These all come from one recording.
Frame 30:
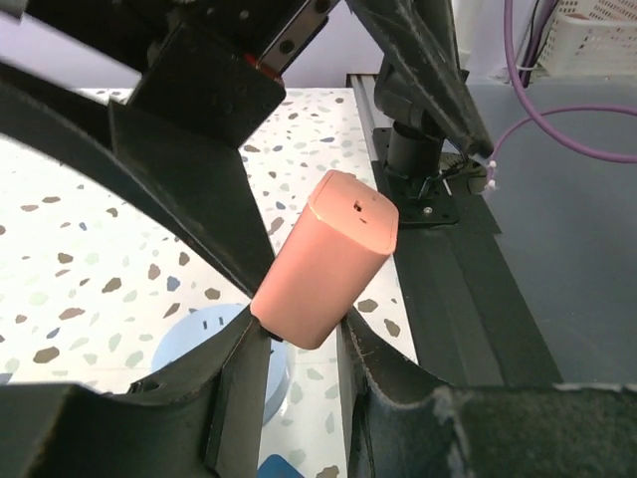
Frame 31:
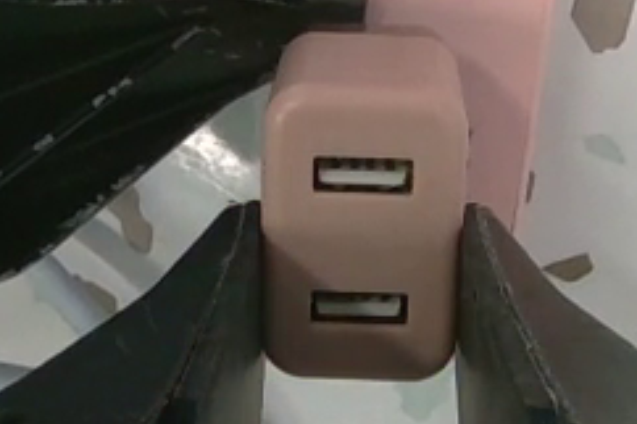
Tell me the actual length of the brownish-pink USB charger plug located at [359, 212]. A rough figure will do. 5 cm.
